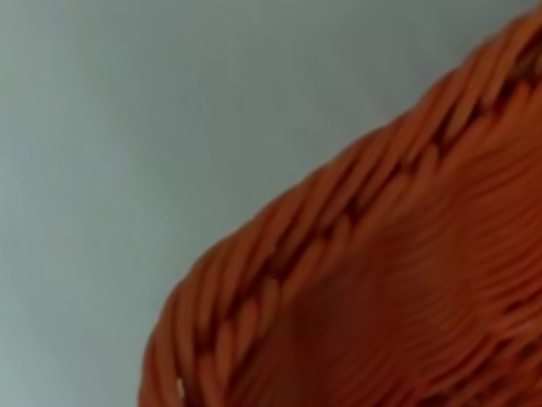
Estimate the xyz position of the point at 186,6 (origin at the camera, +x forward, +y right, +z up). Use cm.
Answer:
(30.0, -2.2, 5.2)

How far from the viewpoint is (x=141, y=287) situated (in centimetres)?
27.7

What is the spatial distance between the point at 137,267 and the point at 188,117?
0.136 feet

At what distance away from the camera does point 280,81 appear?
29.3cm

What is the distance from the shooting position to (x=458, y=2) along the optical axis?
30.1 centimetres

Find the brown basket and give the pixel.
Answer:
(499, 306)

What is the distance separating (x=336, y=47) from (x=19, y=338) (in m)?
0.109

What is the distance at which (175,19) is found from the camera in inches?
11.76

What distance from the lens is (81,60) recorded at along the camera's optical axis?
0.971 feet

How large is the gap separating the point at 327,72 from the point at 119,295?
0.078 metres

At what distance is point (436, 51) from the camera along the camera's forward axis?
11.61 inches

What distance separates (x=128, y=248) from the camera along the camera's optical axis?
0.280m

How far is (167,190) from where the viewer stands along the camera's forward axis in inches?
11.21

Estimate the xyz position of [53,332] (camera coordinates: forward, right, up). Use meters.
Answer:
(0.274, -0.053, -0.032)
